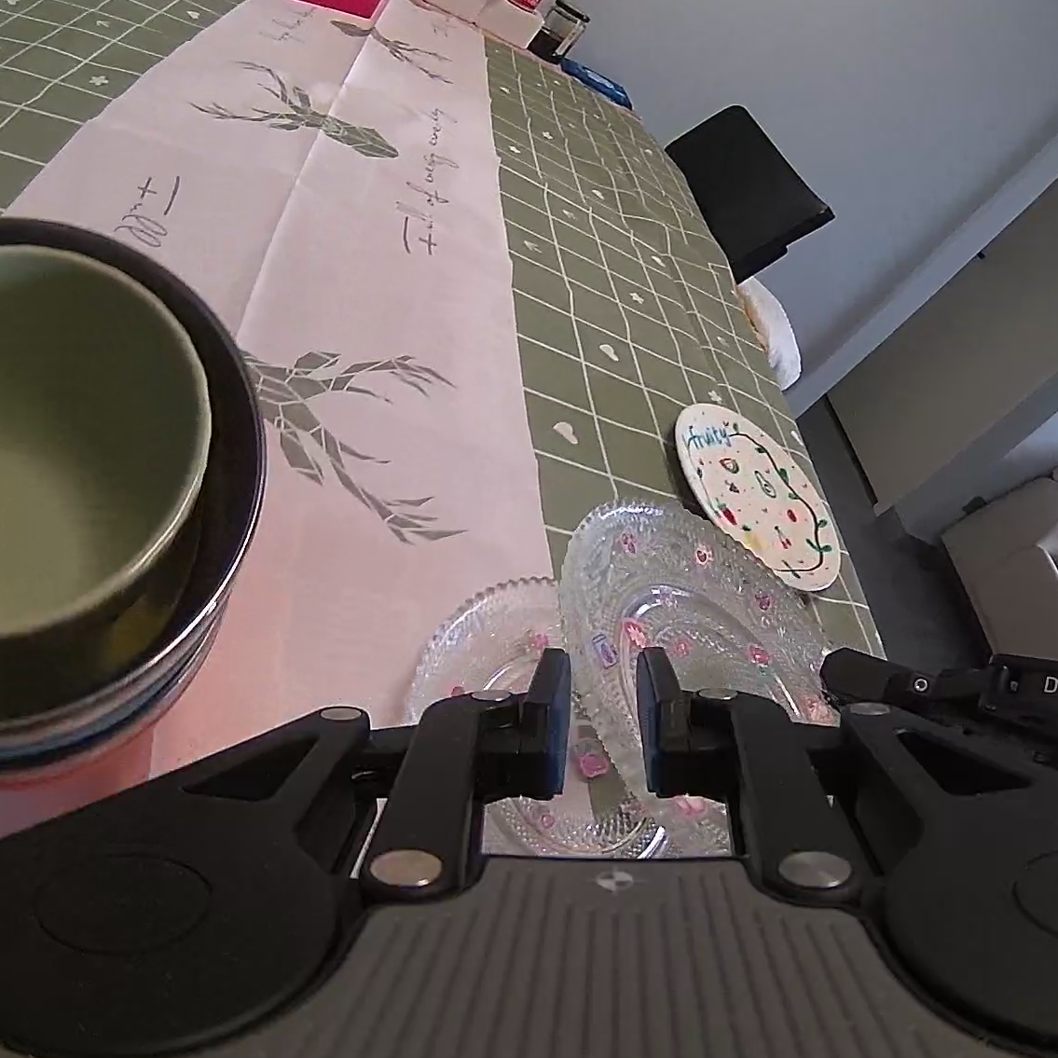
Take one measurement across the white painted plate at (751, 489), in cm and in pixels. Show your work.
Real size: about 15.0 cm
Edges: (679, 416), (837, 574)
Apparent size = sqrt((837 - 679)^2 + (574 - 416)^2) = 223 px
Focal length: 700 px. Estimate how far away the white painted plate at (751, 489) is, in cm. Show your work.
Distance from the camera = focal length * real size / apparent size = 700 * 15.0 / 223 = 47.1 cm
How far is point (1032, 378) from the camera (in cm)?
220.0
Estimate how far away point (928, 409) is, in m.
2.577
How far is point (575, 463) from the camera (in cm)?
36.6
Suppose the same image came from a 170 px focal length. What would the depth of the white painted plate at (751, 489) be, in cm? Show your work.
Distance from the camera = focal length * real size / apparent size = 170 * 15.0 / 223 = 11.4 cm
